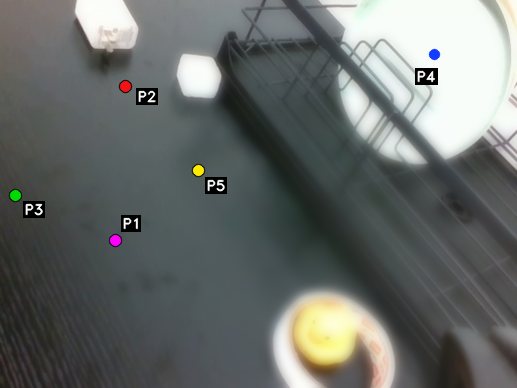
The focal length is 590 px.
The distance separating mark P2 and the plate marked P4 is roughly 31.1 centimeters.
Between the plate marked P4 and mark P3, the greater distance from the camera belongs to the plate marked P4.
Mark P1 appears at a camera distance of 45.7 centimeters.
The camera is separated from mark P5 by 54.0 centimeters.
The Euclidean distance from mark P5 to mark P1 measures 11.5 centimeters.
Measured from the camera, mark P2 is 57.7 centimeters away.
